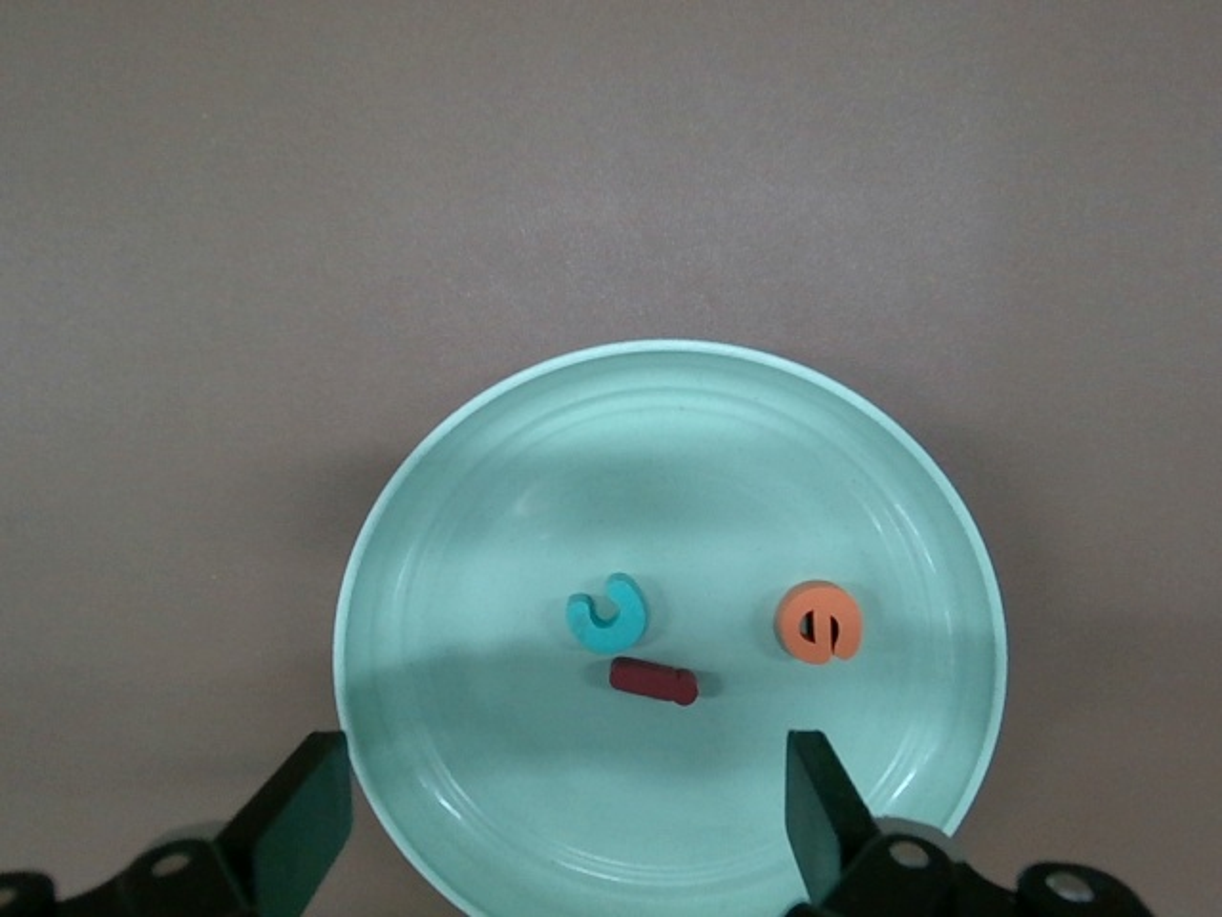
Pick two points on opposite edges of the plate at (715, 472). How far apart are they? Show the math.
Actual size ~ 19.4 cm
Opposite edges: (337, 628), (1003, 628)
Size in pixels = 1003 - 337 = 666 px
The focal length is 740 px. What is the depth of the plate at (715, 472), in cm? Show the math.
Depth = focal length * actual size / size in pixels = 740 * 19.4 / 666 = 21.6 cm
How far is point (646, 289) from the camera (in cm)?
22.9
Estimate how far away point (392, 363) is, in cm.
23.5
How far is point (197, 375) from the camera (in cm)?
23.7
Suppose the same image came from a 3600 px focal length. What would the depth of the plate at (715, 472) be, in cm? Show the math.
Depth = focal length * actual size / size in pixels = 3600 * 19.4 / 666 = 104.9 cm
